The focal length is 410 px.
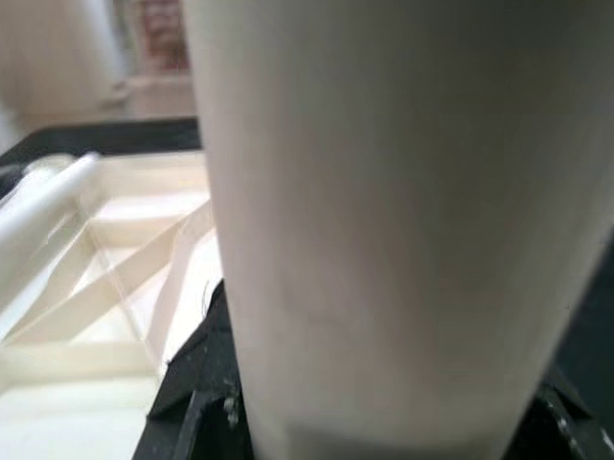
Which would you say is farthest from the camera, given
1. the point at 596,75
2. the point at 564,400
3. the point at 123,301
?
the point at 123,301

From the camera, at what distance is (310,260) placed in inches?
2.39

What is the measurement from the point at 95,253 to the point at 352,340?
0.367 m

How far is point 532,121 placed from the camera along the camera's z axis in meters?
0.050

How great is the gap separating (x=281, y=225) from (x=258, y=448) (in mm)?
36

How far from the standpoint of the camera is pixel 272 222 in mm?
61

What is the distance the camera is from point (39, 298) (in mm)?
329

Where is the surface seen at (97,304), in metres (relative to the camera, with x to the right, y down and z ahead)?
(-0.161, 0.058, 0.318)

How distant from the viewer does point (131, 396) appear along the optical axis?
0.830ft

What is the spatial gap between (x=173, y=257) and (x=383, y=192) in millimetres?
315

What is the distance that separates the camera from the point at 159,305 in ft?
0.994

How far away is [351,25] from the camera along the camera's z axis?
50 millimetres

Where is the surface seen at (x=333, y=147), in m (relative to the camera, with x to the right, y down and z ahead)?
(0.003, -0.011, 0.054)

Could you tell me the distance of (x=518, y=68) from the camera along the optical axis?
1.90 inches

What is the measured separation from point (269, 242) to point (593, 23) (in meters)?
0.050

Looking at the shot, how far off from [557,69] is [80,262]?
39.3 cm

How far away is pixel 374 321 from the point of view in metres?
0.062

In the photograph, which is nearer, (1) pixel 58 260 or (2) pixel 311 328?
(2) pixel 311 328

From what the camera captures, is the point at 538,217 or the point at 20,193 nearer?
the point at 538,217

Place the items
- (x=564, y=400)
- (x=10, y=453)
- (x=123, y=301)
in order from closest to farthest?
(x=564, y=400), (x=10, y=453), (x=123, y=301)

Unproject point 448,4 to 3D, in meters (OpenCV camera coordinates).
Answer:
(0.017, -0.027, 0.049)

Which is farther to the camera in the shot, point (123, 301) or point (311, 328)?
point (123, 301)

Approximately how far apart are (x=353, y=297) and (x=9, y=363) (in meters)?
0.308
